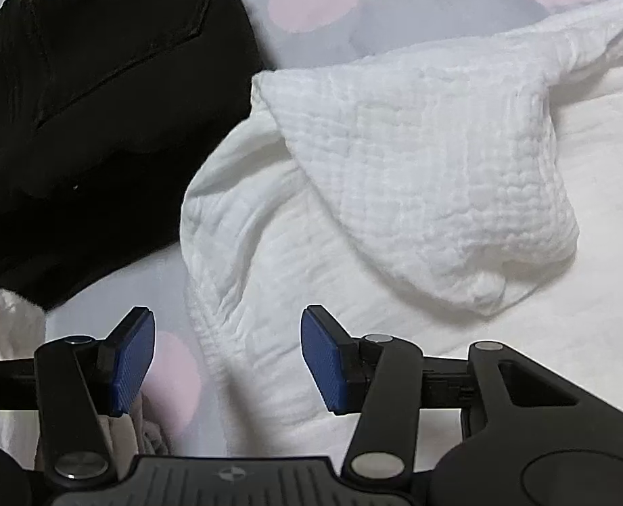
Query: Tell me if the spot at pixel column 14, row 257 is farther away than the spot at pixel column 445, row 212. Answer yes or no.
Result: yes
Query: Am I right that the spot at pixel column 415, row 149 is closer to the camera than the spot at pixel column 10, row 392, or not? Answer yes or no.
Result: no
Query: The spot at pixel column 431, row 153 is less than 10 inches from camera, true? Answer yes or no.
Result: yes
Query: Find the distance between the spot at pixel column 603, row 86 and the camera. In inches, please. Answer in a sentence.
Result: That's 9.1 inches.
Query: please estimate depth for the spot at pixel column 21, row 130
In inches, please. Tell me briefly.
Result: 9.2 inches from the camera.
